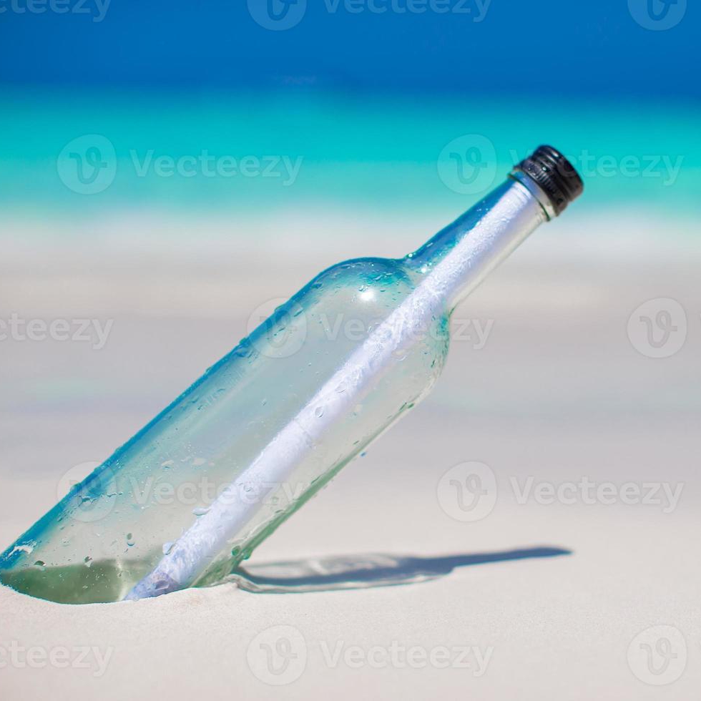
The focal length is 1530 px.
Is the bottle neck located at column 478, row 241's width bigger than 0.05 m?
Nope.
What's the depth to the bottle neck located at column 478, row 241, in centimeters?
Roughly 76.8 cm.
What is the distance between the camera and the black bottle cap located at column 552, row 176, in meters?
Roughly 0.772 m.
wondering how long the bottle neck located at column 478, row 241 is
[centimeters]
Roughly 7.7 cm.
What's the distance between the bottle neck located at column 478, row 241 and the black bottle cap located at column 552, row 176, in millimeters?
Roughly 50 mm.
